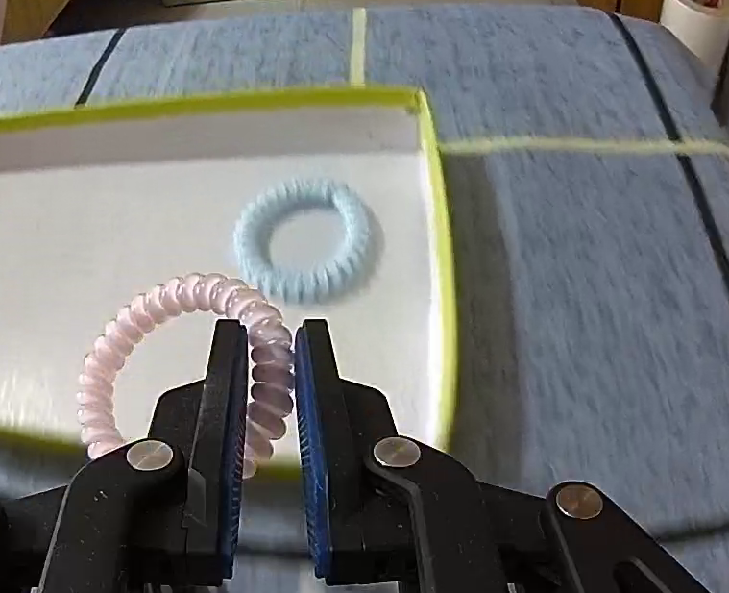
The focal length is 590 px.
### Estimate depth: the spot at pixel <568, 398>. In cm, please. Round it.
19

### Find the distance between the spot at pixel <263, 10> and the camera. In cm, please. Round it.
124

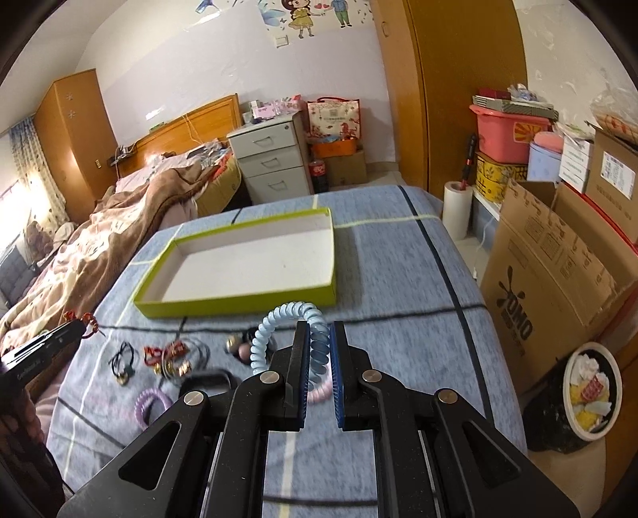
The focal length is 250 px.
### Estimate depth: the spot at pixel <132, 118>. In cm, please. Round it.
146

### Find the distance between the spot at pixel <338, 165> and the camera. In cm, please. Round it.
153

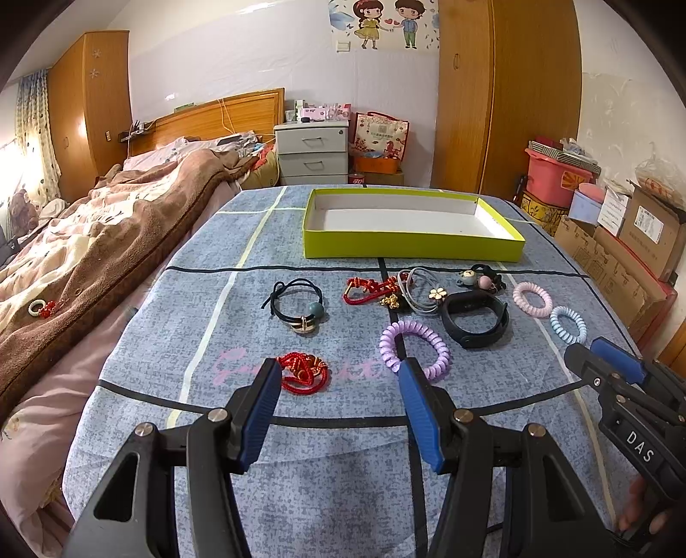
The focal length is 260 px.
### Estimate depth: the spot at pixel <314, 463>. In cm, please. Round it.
13

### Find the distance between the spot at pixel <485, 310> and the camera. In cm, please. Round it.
22

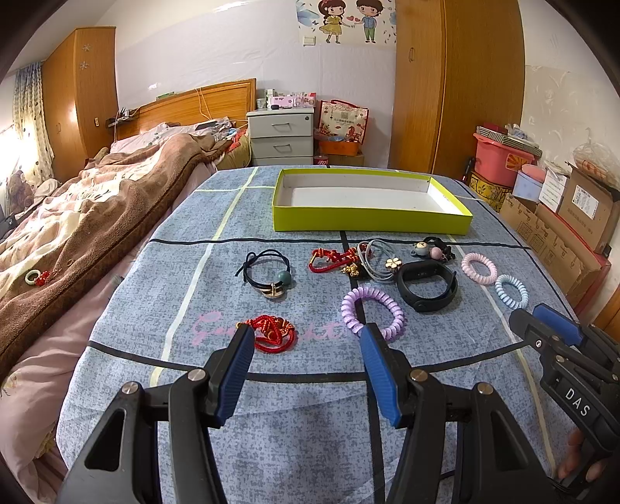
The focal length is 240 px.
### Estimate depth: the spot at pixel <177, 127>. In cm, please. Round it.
134

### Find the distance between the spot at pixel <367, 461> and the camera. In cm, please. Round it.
10

